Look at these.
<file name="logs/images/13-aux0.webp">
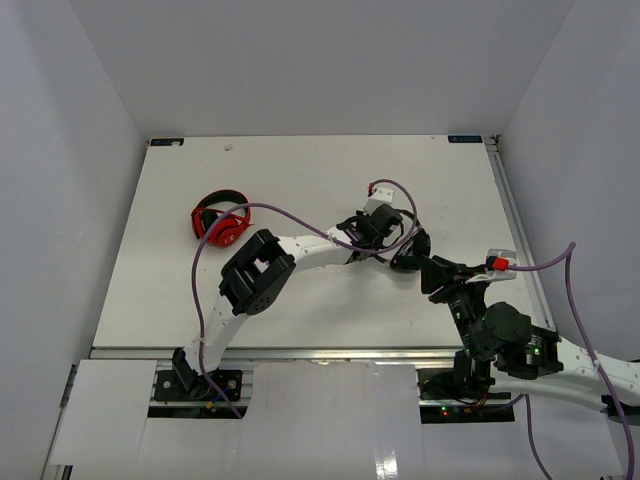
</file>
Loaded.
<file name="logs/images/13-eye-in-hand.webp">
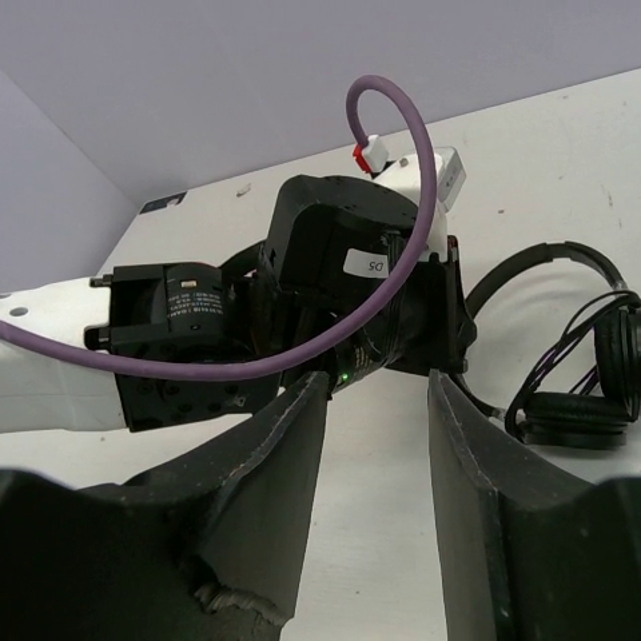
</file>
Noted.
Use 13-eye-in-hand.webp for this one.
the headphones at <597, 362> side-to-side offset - right: 14.3 cm
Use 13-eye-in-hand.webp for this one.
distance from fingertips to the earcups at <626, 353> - 25.1 cm
